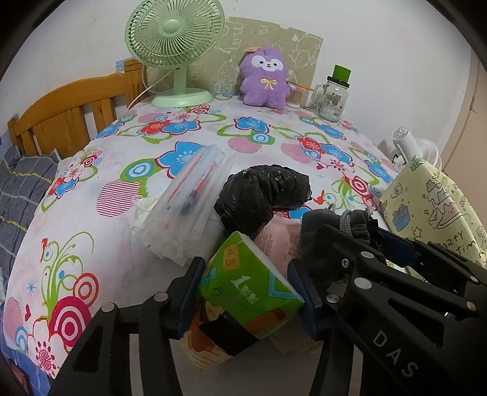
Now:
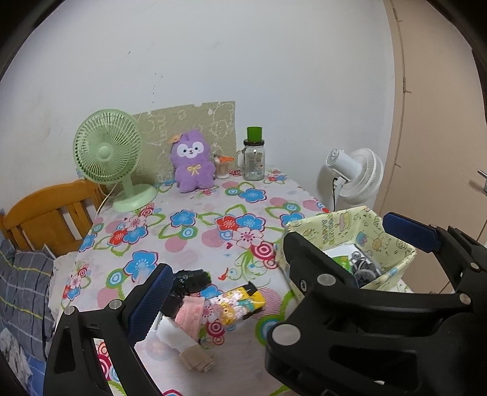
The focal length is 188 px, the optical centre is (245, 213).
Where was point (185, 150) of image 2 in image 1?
[261, 61]
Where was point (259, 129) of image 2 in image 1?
[348, 71]
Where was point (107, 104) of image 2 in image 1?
out of view
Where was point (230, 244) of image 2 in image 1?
[320, 165]
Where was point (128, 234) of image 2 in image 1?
[171, 125]
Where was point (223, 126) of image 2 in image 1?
[305, 57]
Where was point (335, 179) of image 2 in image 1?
[396, 156]
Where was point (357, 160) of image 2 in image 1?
[420, 147]
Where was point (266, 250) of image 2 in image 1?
[362, 187]
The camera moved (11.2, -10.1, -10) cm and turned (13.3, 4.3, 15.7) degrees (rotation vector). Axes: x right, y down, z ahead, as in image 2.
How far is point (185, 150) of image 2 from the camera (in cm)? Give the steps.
Same point in image 1: (261, 61)
Lens distortion: too large to triangulate
Depth by eye: about 57.6 cm
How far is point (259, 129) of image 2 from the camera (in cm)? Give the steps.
Same point in image 1: (348, 71)
Lens distortion: too large to triangulate
Depth by eye: about 57.3 cm
